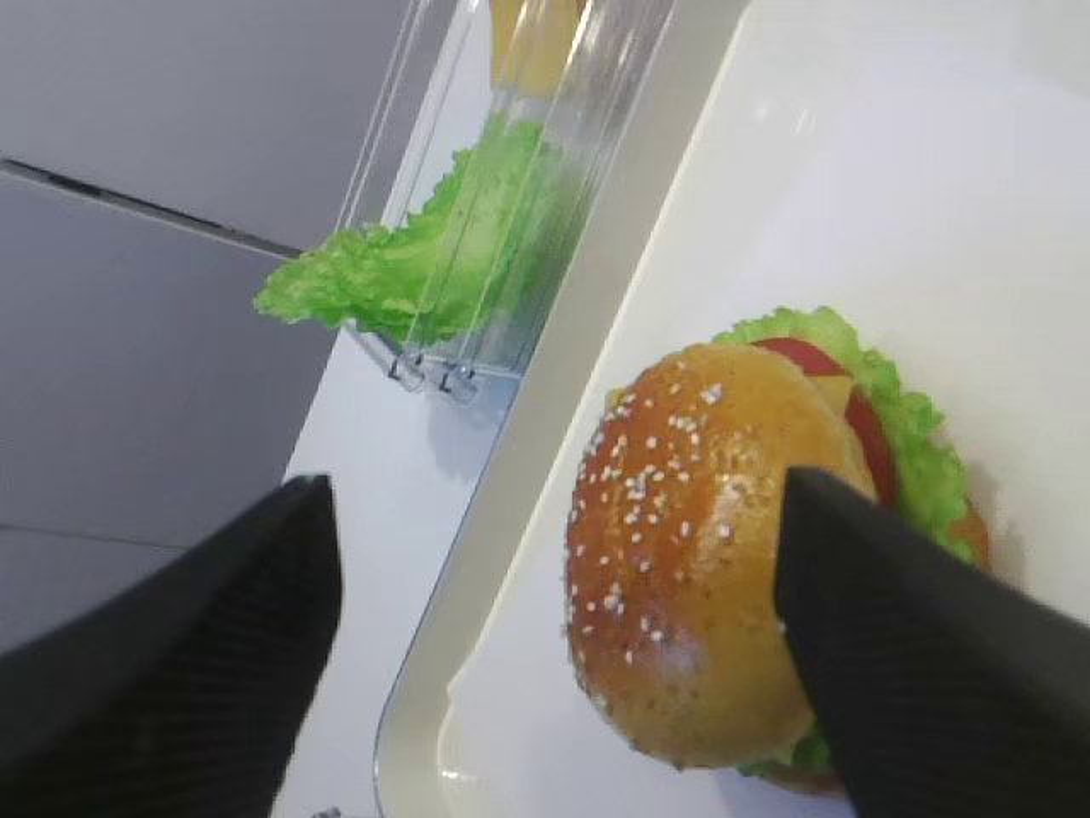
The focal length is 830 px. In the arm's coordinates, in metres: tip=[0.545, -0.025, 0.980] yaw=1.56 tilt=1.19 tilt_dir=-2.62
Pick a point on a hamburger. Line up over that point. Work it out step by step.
Hamburger: pixel (750, 581)
Going straight down, the gripper lands at: (775, 620)
Offset right in the picture ≈ -0.003 m
Offset up in the picture ≈ 0.007 m
Picture right, in the arm's axes = (cos(yaw), sin(yaw)) = (cos(1.56), sin(1.56)) = (0.011, 1.000)
Picture up, in the arm's axes = (-sin(yaw), cos(yaw)) = (-1.000, 0.011)
Move = offset right × picture right + offset up × picture up = -0.003 × (0.011, 1.000) + 0.007 × (-1.000, 0.011) = (-0.007, -0.003) m
Target = tip + move = (0.545, -0.025) + (-0.007, -0.003) = (0.538, -0.028) m
Length of the move = √((-0.007)² + (-0.003)²) = 0.008 m
Already lined up (within 0.02 m)? 0.008 < 0.02, so yes
